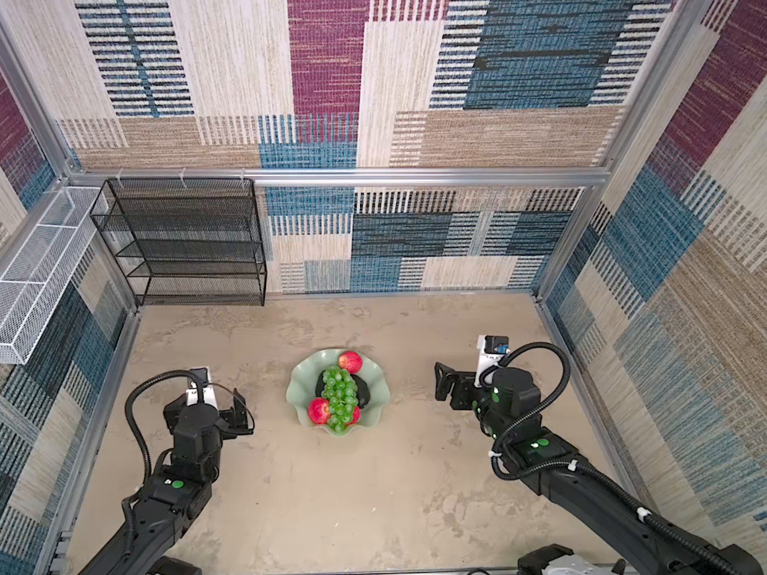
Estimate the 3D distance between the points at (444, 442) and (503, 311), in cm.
46.8
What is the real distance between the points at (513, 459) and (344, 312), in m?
0.673
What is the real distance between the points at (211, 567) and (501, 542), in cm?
54.8
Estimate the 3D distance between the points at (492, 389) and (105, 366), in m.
0.960
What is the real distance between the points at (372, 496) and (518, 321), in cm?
65.0
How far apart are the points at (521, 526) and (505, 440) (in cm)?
30.9
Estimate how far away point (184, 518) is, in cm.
58.3
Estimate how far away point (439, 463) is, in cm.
92.2
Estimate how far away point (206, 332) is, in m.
1.163
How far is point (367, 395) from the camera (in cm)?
98.0
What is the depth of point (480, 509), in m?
0.858
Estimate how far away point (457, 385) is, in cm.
74.5
